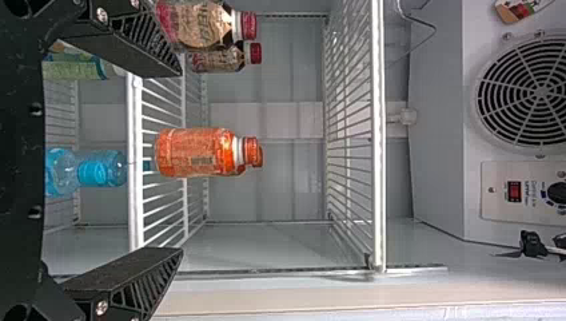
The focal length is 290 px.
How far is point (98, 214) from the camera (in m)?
0.637
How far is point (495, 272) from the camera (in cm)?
36.8
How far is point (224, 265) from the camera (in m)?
0.404
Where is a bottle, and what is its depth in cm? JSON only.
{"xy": [228, 60], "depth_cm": 51.1}
